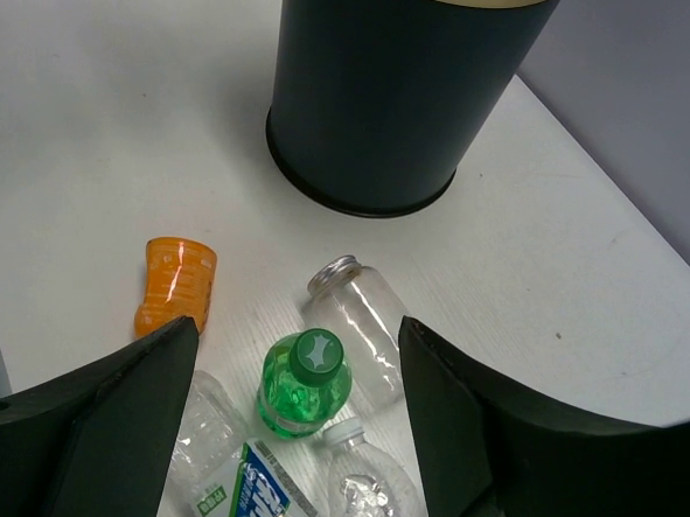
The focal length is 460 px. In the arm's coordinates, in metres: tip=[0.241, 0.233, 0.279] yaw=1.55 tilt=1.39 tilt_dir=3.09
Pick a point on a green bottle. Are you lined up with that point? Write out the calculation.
Green bottle: at (307, 381)
Where the gripper would land if it went straight down: (265, 437)
Error right in the image ~ 0.019 m
Error up in the image ~ 0.017 m
Image right, in the arm's axes = (cos(yaw), sin(yaw)) = (cos(1.55), sin(1.55)) = (0.021, 1.000)
Image up, in the arm's axes = (-sin(yaw), cos(yaw)) = (-1.000, 0.021)
Move = error right * image right + error up * image up = 0.019 * (0.021, 1.000) + 0.017 * (-1.000, 0.021) = (-0.017, 0.019) m
New position = tip + move = (0.241, 0.233) + (-0.017, 0.019) = (0.224, 0.252) m
Distance to move = sqrt((-0.017)**2 + 0.019**2) = 0.025 m
Lined up (within 0.02 m)? 0.025 >= 0.02, so no
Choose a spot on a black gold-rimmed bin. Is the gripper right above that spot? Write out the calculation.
Black gold-rimmed bin: at (390, 77)
Where the gripper would land if it went straight down: (265, 437)
Error right in the image ~ 0.074 m
Error up in the image ~ 0.243 m
Image right, in the arm's axes = (cos(yaw), sin(yaw)) = (cos(1.55), sin(1.55)) = (0.021, 1.000)
Image up, in the arm's axes = (-sin(yaw), cos(yaw)) = (-1.000, 0.021)
Move = error right * image right + error up * image up = 0.074 * (0.021, 1.000) + 0.243 * (-1.000, 0.021) = (-0.241, 0.079) m
New position = tip + move = (0.241, 0.233) + (-0.241, 0.079) = (0.000, 0.312) m
Distance to move = sqrt((-0.241)**2 + 0.079**2) = 0.254 m
Lined up (within 0.02 m)? 0.254 >= 0.02, so no
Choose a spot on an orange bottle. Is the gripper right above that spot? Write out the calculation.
Orange bottle: at (182, 264)
Where the gripper would land if it went straight down: (265, 437)
Error right in the image ~ -0.077 m
Error up in the image ~ 0.134 m
Image right, in the arm's axes = (cos(yaw), sin(yaw)) = (cos(1.55), sin(1.55)) = (0.021, 1.000)
Image up, in the arm's axes = (-sin(yaw), cos(yaw)) = (-1.000, 0.021)
Move = error right * image right + error up * image up = -0.077 * (0.021, 1.000) + 0.134 * (-1.000, 0.021) = (-0.136, -0.074) m
New position = tip + move = (0.241, 0.233) + (-0.136, -0.074) = (0.105, 0.159) m
Distance to move = sqrt((-0.136)**2 + (-0.074)**2) = 0.155 m
Lined up (within 0.02 m)? 0.155 >= 0.02, so no
